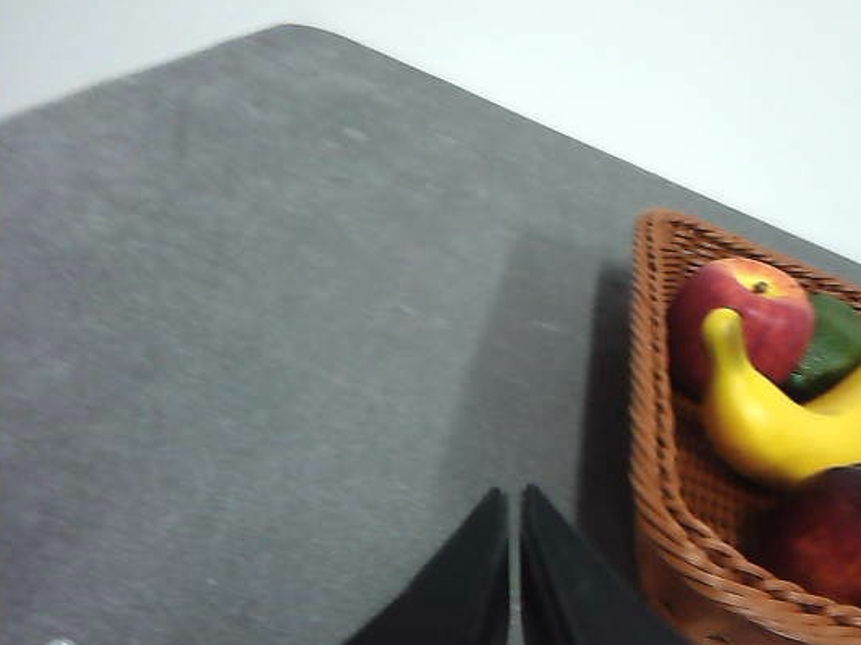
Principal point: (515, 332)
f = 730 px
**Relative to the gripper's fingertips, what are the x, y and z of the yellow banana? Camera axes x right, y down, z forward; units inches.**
(5.6, 0.3, 8.4)

